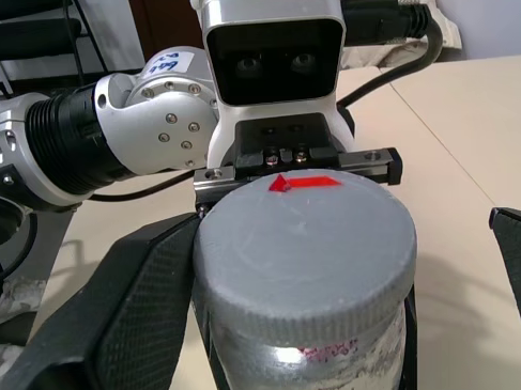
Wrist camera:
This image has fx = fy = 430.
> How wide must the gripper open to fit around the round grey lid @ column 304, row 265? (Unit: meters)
Around 0.045 m
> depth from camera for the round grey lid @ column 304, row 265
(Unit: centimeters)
Around 8.2 cm
